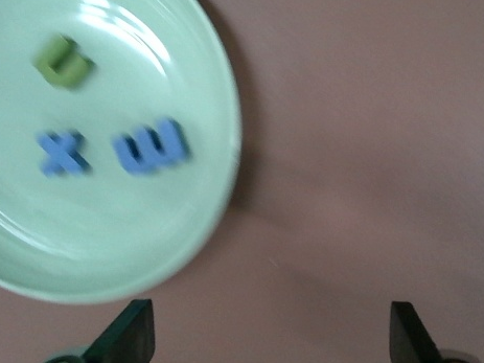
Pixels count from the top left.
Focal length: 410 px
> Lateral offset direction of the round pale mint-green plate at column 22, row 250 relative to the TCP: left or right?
For the round pale mint-green plate at column 22, row 250, it's left.
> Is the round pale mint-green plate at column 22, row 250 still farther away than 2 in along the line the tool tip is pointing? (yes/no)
yes
